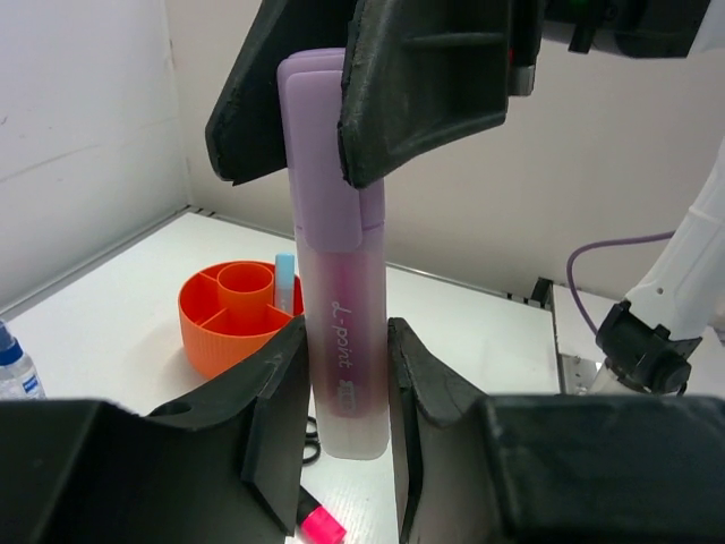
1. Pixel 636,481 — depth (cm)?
3.0 cm
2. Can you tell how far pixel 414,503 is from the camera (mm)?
74 mm
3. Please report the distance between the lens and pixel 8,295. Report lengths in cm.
60.7 cm
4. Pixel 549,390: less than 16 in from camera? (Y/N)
N
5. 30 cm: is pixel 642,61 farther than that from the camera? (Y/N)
Y
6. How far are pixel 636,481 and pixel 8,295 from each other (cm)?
77.3 cm
